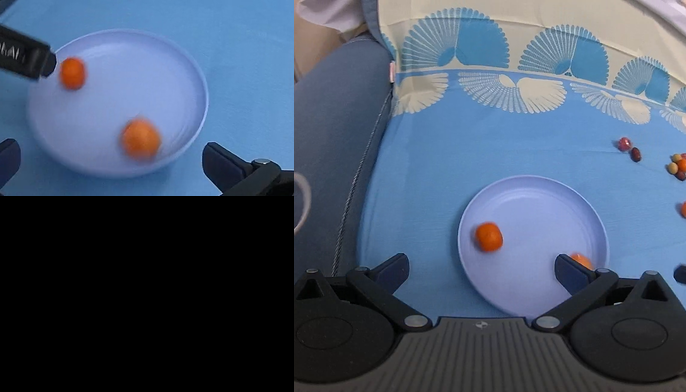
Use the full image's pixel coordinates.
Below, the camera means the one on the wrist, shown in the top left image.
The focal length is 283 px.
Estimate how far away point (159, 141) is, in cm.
27.0
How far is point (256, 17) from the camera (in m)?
0.413
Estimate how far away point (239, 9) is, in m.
0.428
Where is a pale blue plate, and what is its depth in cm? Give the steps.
Location: (190, 72)
Edges: (27, 103), (207, 103)
Apparent size = 207 - 27 = 180 px
Physical size: about 19.7 cm
Distance from the camera = focal length * physical size / apparent size = 283 * 19.7 / 180 = 31.0 cm
